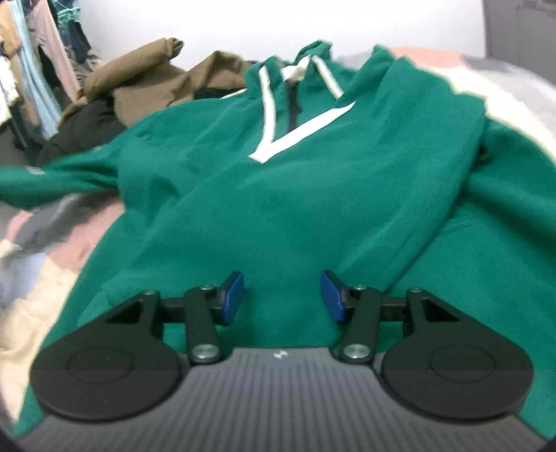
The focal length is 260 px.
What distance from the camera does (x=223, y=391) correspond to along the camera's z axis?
0.143ft

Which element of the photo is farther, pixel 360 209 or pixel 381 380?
pixel 360 209

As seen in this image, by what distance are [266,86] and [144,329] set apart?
1.289 ft

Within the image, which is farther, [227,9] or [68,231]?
[227,9]

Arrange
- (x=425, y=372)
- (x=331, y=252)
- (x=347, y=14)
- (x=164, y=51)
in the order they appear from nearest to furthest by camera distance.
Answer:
(x=425, y=372)
(x=331, y=252)
(x=164, y=51)
(x=347, y=14)

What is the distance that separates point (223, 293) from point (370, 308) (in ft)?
0.185

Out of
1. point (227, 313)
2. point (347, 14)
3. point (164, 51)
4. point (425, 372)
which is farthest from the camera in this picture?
point (347, 14)

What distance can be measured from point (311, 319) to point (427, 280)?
2.84 inches

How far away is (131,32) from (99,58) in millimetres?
365

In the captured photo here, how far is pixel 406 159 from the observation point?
188 millimetres

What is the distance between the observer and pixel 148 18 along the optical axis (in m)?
1.298

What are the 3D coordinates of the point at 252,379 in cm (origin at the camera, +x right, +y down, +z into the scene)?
(-0.6, 3.6, 4.8)

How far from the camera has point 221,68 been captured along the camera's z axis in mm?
610

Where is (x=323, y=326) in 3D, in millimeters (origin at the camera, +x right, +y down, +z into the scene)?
(21, 56, 120)

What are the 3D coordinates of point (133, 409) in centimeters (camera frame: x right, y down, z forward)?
(-2.8, 3.7, 3.3)

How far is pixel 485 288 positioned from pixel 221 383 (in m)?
0.151

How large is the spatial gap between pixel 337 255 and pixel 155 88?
0.601 metres

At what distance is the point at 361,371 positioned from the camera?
4.9cm

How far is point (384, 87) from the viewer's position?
25.8 centimetres

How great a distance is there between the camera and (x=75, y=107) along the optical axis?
0.502 m

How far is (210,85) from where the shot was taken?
60.2 cm

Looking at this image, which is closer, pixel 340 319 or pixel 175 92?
pixel 340 319

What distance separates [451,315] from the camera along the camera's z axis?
67mm
